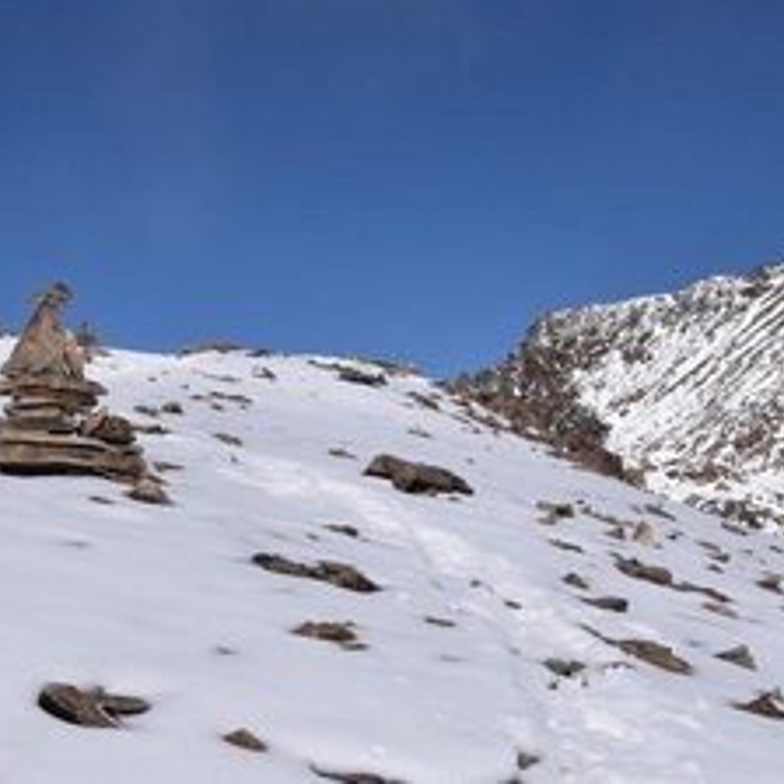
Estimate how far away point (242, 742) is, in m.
7.43
